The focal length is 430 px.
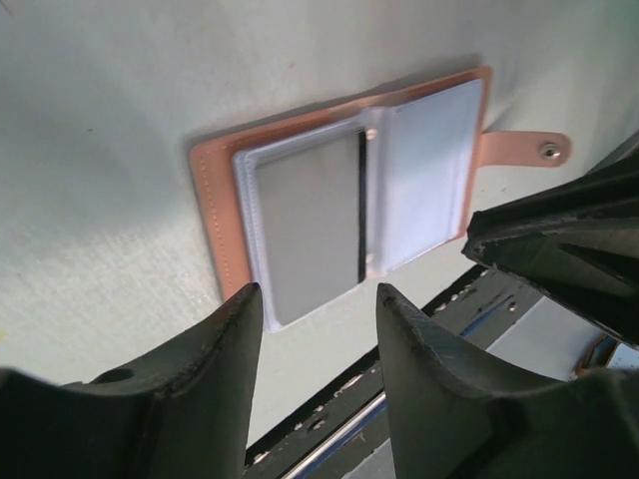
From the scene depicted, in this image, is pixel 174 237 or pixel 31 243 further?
pixel 174 237

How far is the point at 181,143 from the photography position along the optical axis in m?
0.148

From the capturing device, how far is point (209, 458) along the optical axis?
0.075m

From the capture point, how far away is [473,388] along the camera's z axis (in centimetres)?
6.0

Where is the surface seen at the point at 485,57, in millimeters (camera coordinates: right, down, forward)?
(85, -93, 217)

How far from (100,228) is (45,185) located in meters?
0.022

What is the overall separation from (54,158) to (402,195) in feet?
0.503

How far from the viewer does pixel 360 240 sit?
0.714 feet

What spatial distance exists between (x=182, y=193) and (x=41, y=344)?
0.074 metres

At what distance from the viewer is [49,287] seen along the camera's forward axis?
0.475 ft

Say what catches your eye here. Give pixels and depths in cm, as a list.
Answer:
- card (307, 234): 19.6 cm

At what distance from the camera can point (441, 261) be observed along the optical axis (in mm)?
294

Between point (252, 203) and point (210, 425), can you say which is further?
point (252, 203)

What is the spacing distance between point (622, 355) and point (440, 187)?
2.202ft

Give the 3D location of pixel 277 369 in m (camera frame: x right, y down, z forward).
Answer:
(-0.024, 0.074, 0.244)

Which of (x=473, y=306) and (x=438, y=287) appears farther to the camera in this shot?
(x=473, y=306)

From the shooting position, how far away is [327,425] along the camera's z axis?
1.014 feet

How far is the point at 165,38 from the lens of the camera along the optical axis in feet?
0.423
